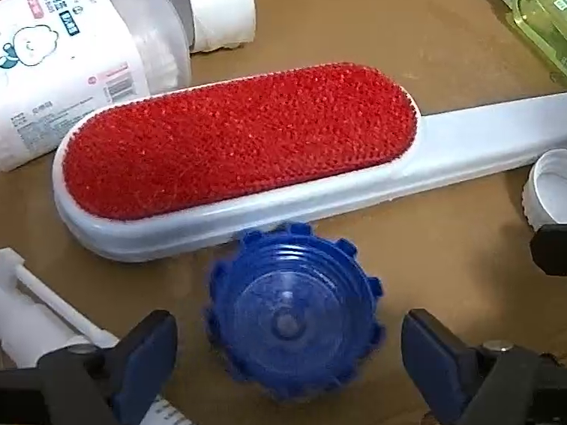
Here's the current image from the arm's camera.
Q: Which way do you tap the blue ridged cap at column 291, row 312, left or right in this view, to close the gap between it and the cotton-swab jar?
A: Left
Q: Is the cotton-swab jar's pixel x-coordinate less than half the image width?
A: Yes
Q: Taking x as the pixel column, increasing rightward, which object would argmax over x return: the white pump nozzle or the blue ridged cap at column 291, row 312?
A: The blue ridged cap
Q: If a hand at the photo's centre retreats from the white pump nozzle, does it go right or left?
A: Right
